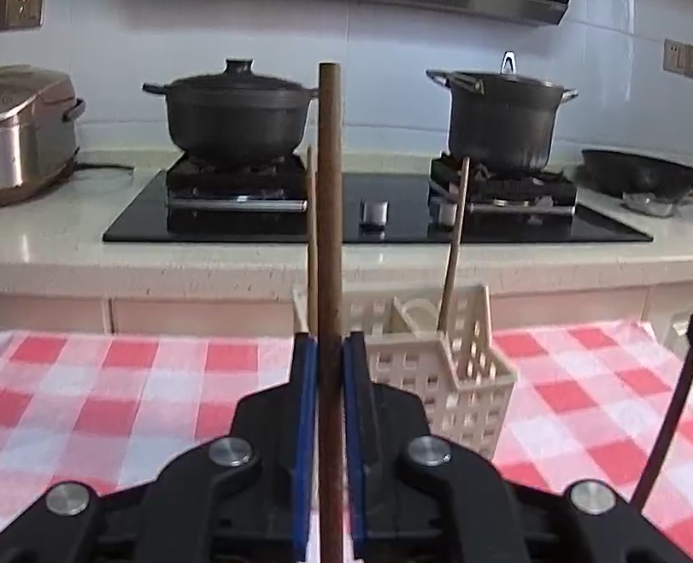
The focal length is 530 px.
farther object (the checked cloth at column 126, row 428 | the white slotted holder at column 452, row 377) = checked cloth
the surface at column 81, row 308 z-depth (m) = 0.554
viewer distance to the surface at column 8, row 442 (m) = 0.375
